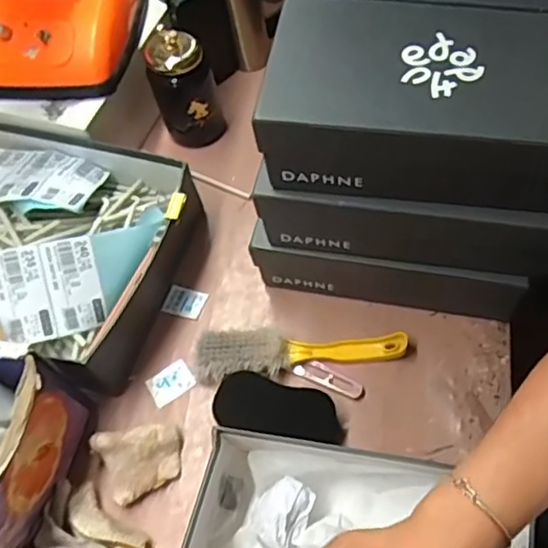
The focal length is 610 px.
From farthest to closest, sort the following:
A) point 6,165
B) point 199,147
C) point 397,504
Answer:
point 199,147 > point 6,165 > point 397,504

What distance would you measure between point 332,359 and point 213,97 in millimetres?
379

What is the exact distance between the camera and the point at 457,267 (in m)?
0.61

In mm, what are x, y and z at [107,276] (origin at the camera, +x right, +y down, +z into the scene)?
(-174, 2, 698)

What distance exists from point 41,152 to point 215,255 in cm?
23.6

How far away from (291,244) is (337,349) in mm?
135

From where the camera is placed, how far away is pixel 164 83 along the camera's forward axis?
2.505 ft

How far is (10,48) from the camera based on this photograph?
74.3cm

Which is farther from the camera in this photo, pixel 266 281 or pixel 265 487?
pixel 266 281

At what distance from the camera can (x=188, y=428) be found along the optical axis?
2.226 feet

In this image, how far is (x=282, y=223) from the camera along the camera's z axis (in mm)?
615

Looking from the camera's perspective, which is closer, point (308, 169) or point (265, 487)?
point (308, 169)

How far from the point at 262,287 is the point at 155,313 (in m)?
0.12

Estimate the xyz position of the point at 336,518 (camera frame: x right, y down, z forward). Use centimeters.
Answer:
(5.8, 21.9, 55.2)

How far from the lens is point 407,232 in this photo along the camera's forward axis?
0.57 meters

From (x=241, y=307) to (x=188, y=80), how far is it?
0.28 m

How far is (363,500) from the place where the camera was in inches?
23.36

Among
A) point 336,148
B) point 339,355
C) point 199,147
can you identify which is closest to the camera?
point 336,148

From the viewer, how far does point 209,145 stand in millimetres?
852

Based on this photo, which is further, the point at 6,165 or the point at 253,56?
the point at 253,56

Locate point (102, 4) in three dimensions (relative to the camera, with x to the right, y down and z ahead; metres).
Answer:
(-0.194, -0.314, 0.743)

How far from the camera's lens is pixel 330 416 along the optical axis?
25.31 inches

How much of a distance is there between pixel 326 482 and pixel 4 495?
27.2cm
